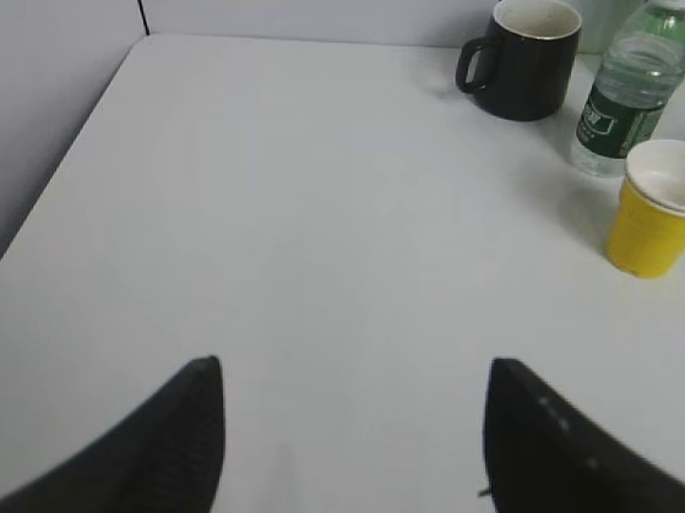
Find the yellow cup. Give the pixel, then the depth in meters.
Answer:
(666, 207), 0.399 meters

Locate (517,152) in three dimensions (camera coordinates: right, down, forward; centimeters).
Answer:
(16.0, -9.5, 54.9)

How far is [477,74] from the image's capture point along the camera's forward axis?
1.907 ft

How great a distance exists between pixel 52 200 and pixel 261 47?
0.288 metres

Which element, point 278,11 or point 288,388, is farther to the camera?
point 278,11

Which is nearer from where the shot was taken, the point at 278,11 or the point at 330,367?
the point at 330,367

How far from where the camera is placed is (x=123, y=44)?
645mm

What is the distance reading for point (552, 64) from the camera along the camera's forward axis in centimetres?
54.0

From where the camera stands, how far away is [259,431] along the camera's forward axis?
0.366 meters

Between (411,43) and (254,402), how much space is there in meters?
0.453

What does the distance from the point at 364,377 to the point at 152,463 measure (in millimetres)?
314

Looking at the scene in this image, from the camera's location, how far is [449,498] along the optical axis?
1.122ft

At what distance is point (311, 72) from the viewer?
629 millimetres

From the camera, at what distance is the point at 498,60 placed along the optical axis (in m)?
0.549

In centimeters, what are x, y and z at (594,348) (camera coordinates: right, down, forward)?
(16.9, 6.1, 41.0)

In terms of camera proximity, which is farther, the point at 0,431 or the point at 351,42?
the point at 351,42

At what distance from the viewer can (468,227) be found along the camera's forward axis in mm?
484

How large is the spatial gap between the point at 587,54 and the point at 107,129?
510 millimetres
